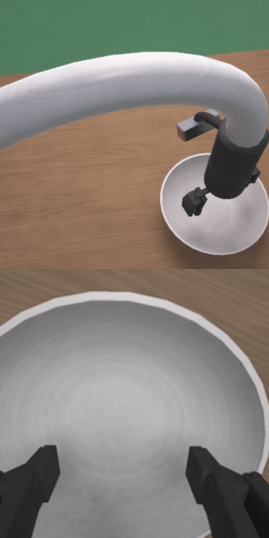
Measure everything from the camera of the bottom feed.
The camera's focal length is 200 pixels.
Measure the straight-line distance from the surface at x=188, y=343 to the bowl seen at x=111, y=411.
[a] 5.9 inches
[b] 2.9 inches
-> [b] 2.9 inches
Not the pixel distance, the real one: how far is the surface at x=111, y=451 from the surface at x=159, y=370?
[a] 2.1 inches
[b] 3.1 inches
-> [b] 3.1 inches
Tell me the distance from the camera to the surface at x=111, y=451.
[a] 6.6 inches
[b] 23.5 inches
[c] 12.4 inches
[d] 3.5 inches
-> [a] 6.6 inches
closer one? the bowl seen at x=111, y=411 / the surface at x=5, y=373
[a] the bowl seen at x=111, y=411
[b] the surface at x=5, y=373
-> [b] the surface at x=5, y=373
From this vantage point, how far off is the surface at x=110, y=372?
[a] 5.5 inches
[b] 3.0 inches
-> [a] 5.5 inches
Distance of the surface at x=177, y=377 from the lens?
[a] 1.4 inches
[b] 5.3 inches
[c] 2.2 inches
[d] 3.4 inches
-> [b] 5.3 inches
